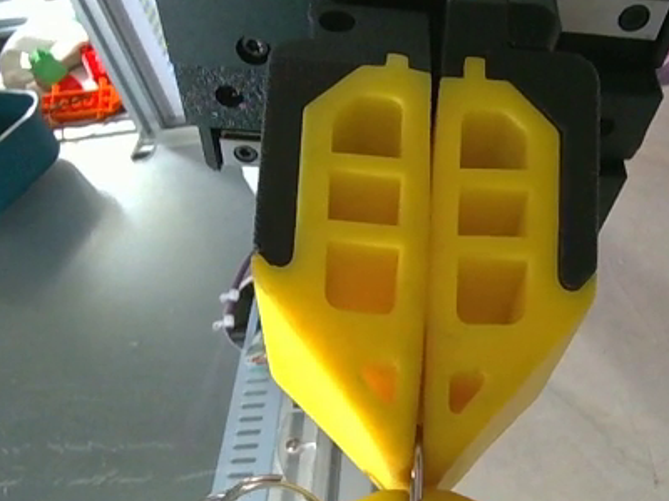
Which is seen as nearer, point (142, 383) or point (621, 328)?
point (621, 328)

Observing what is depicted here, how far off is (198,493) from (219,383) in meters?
0.089

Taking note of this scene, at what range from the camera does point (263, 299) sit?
0.313 ft

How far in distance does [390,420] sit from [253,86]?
7.9 centimetres

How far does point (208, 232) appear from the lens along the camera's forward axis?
2.102 ft

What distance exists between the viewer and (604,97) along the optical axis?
0.432 feet

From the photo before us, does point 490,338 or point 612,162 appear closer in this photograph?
point 490,338

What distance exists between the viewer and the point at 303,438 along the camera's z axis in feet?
1.498

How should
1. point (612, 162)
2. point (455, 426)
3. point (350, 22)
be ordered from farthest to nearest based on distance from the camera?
1. point (612, 162)
2. point (350, 22)
3. point (455, 426)

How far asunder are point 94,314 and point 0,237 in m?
0.186

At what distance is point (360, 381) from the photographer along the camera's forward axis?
9.0 cm

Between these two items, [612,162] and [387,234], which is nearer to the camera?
[387,234]

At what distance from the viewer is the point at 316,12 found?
114 millimetres

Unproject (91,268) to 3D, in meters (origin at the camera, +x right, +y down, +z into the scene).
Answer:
(-0.226, 0.017, 0.640)

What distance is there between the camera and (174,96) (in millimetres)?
785

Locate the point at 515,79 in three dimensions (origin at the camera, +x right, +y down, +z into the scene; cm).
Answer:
(2.9, -2.7, 10.3)

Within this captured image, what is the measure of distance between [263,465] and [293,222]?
15.20 inches

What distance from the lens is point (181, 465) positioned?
1.524ft

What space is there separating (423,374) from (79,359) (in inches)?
20.55

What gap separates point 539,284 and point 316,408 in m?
0.040

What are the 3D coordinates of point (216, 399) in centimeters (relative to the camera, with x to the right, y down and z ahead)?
(-8.7, 11.2, 49.8)

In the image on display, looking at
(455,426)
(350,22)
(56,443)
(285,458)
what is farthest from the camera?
(56,443)

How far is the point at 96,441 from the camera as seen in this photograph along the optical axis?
0.495 metres
